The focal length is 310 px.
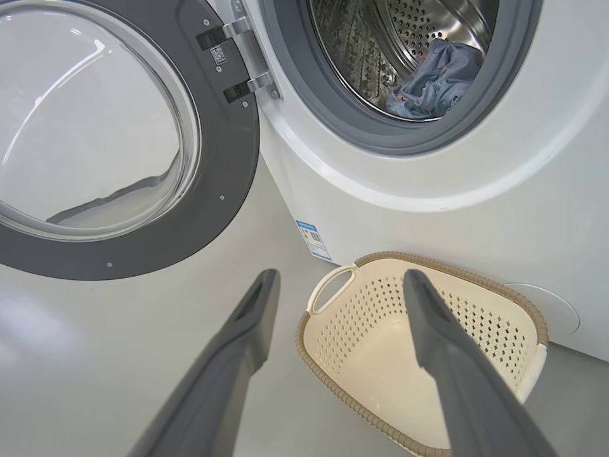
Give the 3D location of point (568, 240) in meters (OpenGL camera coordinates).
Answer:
(0.258, -0.012, -0.278)

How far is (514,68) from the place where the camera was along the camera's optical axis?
24.2cm

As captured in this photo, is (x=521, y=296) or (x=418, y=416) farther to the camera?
(x=418, y=416)

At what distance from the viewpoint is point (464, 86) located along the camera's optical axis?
0.364 meters

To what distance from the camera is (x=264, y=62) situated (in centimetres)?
44.8

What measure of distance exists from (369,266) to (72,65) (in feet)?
1.484

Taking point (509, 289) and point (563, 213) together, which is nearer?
point (563, 213)

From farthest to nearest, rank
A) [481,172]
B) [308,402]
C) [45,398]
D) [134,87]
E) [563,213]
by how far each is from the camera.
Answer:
[45,398], [308,402], [134,87], [481,172], [563,213]

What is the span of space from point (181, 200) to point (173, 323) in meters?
0.407

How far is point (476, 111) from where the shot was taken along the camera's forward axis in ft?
0.929

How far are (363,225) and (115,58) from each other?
15.52 inches

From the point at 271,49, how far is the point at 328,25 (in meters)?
0.114

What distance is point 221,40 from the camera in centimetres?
41.7

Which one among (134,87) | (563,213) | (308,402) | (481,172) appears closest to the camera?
(563,213)

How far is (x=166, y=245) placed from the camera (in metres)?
0.510

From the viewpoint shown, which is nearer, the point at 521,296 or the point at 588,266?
the point at 588,266

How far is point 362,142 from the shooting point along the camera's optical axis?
16.49 inches

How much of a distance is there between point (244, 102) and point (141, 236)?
0.251 metres

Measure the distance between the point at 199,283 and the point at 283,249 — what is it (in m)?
0.240

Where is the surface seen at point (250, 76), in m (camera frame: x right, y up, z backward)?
(-0.077, 0.218, -0.452)

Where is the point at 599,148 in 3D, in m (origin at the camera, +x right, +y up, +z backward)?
(0.229, 0.062, -0.216)

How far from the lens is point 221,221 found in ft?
1.728

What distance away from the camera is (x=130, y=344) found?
75.3 centimetres
